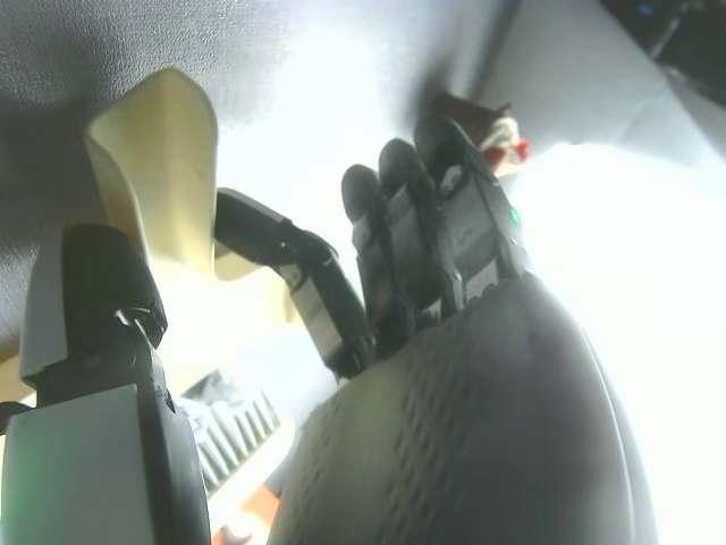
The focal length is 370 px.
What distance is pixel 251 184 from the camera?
18.0 centimetres

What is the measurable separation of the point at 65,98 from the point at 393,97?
0.591 ft

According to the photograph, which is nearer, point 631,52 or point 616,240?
point 631,52

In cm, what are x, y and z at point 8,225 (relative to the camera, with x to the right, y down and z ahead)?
(-10.7, -1.8, 10.2)

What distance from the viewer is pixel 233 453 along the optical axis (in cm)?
29.2

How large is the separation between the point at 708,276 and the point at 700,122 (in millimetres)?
137

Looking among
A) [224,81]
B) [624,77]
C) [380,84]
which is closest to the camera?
[224,81]

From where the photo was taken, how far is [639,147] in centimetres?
29.3

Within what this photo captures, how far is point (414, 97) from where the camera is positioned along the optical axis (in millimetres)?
259

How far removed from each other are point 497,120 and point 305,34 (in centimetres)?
15.9

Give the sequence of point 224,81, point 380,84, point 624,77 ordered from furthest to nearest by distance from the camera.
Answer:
point 624,77
point 380,84
point 224,81

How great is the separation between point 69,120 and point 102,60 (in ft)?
0.062

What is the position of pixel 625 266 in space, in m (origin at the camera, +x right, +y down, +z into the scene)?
(0.237, -0.024, 0.372)

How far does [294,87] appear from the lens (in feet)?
0.542

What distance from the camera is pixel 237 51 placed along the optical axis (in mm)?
132

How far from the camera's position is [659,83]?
26.8cm

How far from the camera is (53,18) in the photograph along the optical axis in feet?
0.280

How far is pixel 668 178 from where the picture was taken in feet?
0.963

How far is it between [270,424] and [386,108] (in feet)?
0.864

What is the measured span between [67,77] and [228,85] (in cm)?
5.4

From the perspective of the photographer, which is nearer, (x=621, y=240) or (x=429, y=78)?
(x=429, y=78)

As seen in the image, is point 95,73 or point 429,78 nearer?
point 95,73

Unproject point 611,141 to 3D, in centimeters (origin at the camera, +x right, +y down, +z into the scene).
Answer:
(18.3, -12.2, 30.3)
